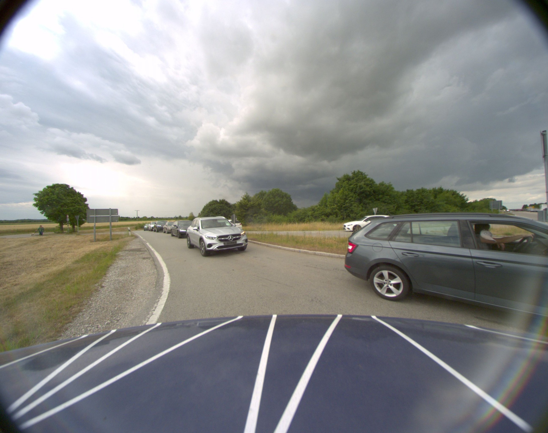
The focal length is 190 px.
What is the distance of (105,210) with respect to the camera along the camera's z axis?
1743 centimetres

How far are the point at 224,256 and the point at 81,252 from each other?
1057 centimetres

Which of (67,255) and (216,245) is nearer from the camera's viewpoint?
(216,245)

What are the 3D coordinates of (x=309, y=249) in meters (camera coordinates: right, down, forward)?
(1.46, 1.30, 8.08)

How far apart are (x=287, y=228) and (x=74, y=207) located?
36.6 m

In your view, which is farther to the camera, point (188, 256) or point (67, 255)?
point (67, 255)

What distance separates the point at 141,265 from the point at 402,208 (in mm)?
36842

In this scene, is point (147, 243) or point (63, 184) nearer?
point (147, 243)

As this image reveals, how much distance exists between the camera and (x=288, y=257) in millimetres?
7579

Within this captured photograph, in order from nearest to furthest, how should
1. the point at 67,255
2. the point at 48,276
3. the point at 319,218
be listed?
the point at 48,276, the point at 67,255, the point at 319,218

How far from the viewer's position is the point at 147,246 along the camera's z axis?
41.0 ft

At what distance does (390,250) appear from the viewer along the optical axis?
3.30 metres

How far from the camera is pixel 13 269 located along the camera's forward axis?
777cm

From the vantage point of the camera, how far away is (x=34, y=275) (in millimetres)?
6672

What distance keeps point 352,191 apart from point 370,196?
310 cm

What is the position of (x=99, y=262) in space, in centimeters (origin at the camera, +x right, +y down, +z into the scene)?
(-755, 187, 827)

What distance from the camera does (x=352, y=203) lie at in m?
32.7

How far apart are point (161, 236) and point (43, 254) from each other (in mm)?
7938

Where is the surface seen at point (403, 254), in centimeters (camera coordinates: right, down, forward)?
(205, 57, 306)

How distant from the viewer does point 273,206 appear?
40.1 meters

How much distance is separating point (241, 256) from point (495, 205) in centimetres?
7048

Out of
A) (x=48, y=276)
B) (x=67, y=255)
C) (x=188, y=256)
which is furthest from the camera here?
(x=67, y=255)

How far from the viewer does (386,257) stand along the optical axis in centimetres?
321
